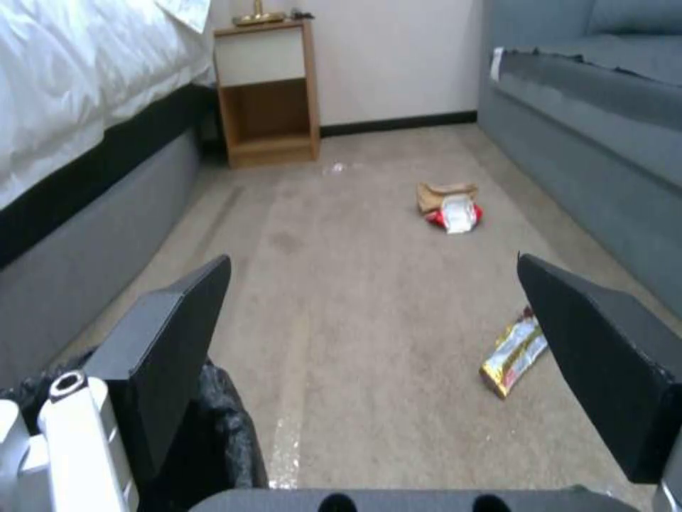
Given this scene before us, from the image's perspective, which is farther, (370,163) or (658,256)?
(370,163)

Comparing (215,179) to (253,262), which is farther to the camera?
(215,179)

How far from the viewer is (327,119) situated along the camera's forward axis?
6.071 feet

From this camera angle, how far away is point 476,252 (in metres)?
0.899

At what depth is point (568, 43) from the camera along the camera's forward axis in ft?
3.732

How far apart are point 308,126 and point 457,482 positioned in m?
1.544

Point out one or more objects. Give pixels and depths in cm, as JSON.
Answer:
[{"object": "gold-and-black wrapper", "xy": [513, 356], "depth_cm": 60.7}, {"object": "red-and-white packet", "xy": [455, 215], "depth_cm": 99.7}]

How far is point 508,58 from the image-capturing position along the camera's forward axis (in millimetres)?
1286

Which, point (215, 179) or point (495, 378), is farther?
point (215, 179)

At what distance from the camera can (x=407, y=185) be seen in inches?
50.26

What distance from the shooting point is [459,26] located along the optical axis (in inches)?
66.22

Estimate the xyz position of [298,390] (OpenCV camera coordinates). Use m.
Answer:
(-0.077, 0.173, 0.616)

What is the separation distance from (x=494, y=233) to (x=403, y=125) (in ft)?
3.324

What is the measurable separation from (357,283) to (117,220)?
63.4cm

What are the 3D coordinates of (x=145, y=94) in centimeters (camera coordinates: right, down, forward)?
(-56.9, -35.7, 100.2)

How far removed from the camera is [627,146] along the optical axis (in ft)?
2.390

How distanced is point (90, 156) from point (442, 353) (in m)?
0.861

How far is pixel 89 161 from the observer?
2.673 ft
